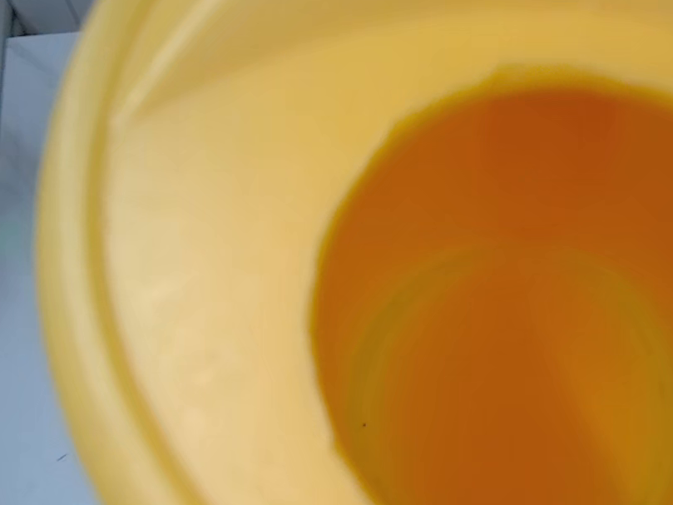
Which is nearer in depth, the point at x=28, y=205 or the point at x=2, y=17?
A. the point at x=2, y=17
B. the point at x=28, y=205
B
How far back from the lens is the point at x=9, y=249?
A. 228mm
B. 448mm
C. 320mm
B
Range to the point at x=14, y=59?
A. 603mm
B. 355mm
A
